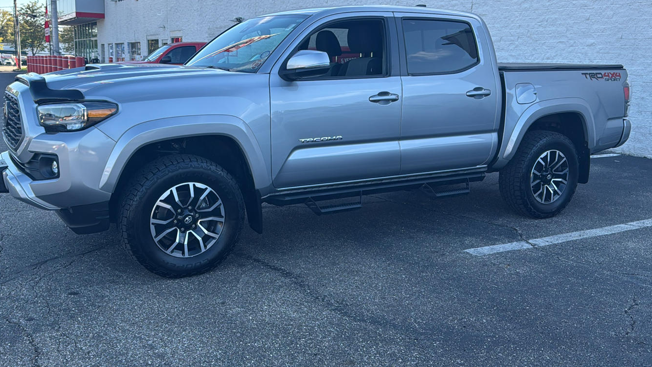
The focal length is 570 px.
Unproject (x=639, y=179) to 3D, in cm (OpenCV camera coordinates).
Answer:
(431, -5, 805)

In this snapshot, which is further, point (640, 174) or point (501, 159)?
point (640, 174)

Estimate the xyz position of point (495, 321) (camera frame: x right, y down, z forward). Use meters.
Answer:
(1.03, 0.84, 3.55)

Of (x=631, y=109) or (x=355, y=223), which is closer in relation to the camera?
(x=355, y=223)

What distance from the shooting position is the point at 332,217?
5774mm

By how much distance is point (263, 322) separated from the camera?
3433mm

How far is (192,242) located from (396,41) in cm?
236

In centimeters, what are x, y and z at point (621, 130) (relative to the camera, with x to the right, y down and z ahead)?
(308, -55, 610)

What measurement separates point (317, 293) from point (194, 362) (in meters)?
1.12

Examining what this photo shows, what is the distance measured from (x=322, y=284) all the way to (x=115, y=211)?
1547 millimetres

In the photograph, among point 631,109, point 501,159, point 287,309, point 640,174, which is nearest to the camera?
point 287,309

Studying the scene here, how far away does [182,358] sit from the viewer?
2.99 meters

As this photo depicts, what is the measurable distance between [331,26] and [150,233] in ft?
7.09

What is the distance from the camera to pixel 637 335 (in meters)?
3.45

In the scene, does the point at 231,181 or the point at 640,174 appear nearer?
the point at 231,181

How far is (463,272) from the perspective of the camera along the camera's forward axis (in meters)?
4.32

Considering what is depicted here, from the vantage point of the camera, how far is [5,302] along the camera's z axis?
3.52 m

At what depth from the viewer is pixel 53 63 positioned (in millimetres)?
22817

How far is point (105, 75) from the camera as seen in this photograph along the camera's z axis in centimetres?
416

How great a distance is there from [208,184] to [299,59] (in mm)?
1107

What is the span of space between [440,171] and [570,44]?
6.88m

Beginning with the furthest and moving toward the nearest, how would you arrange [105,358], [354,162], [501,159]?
[501,159]
[354,162]
[105,358]

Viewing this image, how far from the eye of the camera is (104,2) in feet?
130
